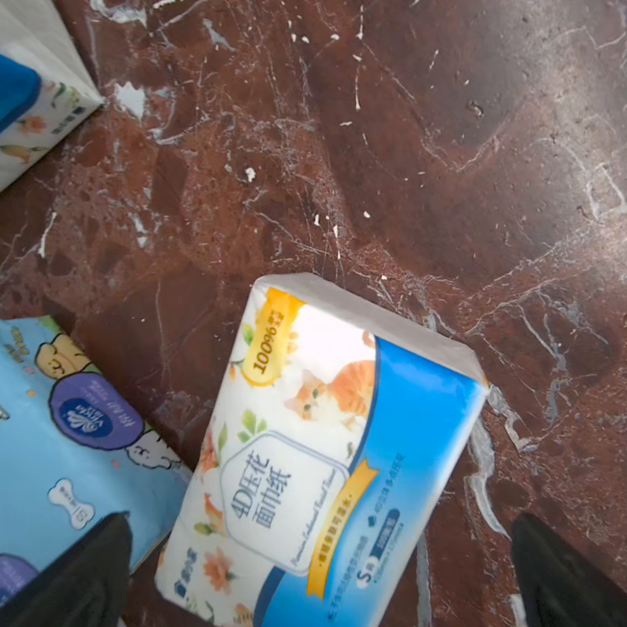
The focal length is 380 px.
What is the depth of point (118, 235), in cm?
21.6
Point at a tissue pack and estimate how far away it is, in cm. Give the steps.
Location: (350, 402)
Endpoints: (208, 426), (423, 526)
Size in pixels = √((423 − 208)² + (526 − 426)²) = 237 px
True size ≈ 8.5 cm
Distance = focal length × true size / size in pixels = 380 × 8.5 / 237 = 13.6 cm
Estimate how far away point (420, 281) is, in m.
0.19
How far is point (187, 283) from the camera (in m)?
0.21
